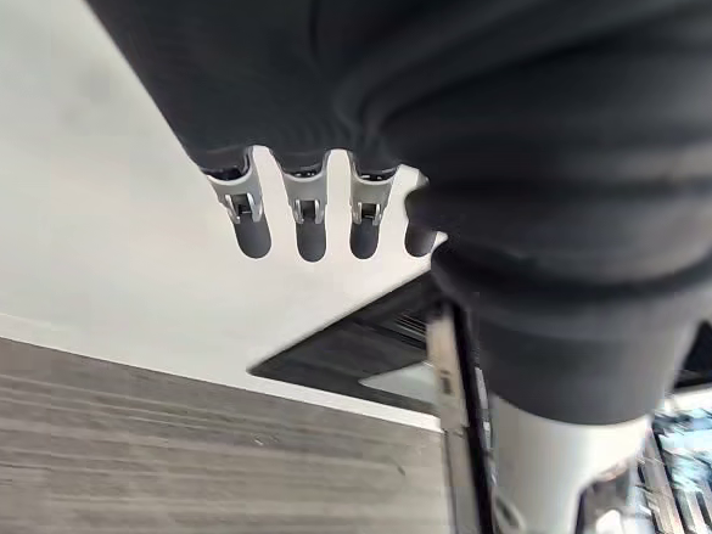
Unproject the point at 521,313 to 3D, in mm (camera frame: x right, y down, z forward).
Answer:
(28, 8, 62)

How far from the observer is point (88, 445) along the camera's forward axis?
1.605ft

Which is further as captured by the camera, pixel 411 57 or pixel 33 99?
pixel 33 99

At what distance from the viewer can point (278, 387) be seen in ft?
2.104

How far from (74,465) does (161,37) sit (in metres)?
0.598

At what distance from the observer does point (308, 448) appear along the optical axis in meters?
0.680

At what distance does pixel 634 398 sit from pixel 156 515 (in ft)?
2.090

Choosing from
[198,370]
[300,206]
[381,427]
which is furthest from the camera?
[381,427]

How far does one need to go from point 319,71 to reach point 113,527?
0.632 m

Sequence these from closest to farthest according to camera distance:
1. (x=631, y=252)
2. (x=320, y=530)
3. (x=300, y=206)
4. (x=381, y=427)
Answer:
1. (x=631, y=252)
2. (x=300, y=206)
3. (x=320, y=530)
4. (x=381, y=427)

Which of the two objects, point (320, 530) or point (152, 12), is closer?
point (152, 12)

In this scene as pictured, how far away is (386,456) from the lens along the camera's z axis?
0.787 meters

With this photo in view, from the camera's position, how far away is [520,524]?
79mm

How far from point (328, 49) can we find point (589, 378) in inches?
2.78

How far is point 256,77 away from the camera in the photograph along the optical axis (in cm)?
7.3

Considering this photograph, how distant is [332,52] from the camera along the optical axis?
2.48 inches

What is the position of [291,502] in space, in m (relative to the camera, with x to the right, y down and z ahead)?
(-0.111, 0.406, 0.625)

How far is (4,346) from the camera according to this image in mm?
474

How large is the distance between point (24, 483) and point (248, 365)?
0.285 metres

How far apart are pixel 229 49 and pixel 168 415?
60.9 centimetres

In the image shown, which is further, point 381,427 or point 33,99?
point 381,427

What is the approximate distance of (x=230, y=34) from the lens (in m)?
0.066

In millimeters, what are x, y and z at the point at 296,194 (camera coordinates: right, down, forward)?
(-27, -33, 173)
